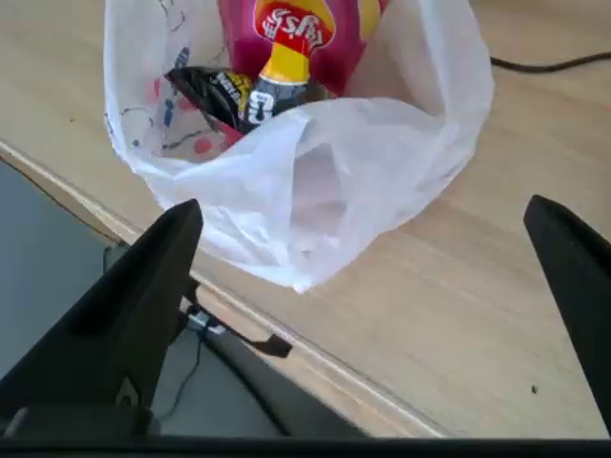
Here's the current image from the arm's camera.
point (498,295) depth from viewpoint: 264 mm
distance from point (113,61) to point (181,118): 93 mm
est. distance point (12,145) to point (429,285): 423 mm
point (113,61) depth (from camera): 297 mm
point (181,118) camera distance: 386 mm
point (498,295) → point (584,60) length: 251 mm
